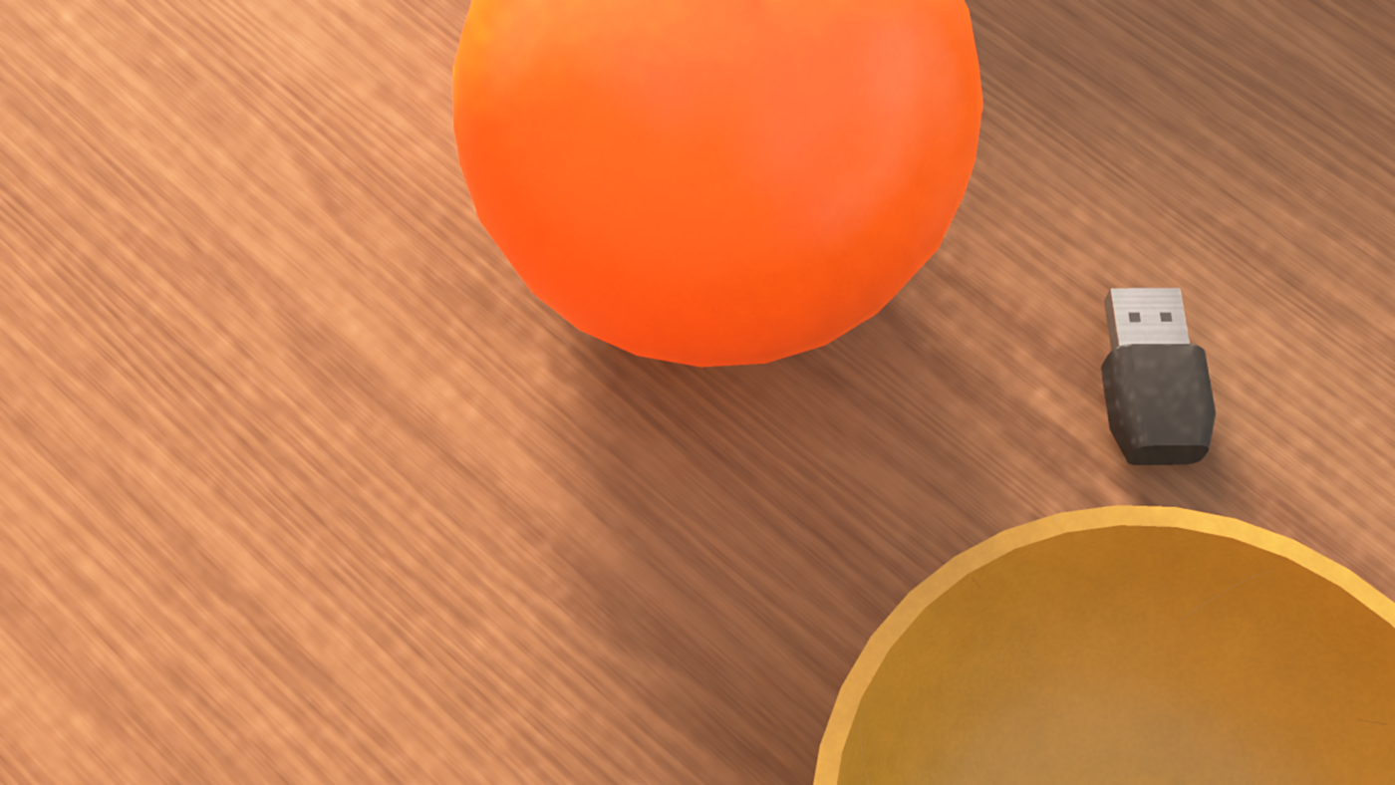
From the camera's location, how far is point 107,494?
0.872 ft

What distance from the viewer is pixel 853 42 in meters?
0.223

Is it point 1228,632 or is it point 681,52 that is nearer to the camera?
point 681,52

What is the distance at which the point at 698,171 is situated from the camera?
0.221 meters

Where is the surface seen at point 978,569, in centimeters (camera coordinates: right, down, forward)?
(3.9, 2.5, 23.2)

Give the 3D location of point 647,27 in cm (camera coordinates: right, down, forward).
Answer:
(-0.7, -4.8, 22.0)

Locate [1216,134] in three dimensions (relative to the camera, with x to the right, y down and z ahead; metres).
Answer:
(0.094, -0.047, 0.303)

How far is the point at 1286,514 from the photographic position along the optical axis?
0.271 meters

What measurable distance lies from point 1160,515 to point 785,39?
0.279ft

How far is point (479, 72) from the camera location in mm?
236

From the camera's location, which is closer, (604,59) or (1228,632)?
(604,59)

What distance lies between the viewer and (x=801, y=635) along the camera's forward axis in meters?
0.259

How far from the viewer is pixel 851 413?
0.906ft

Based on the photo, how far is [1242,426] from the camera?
277mm

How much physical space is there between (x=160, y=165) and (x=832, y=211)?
13.2 cm

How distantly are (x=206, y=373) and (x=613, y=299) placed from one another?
80mm

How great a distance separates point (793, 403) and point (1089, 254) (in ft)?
0.198

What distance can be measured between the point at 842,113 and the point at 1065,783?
0.104m

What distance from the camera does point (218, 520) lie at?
10.41 inches

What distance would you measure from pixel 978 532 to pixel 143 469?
13.4cm
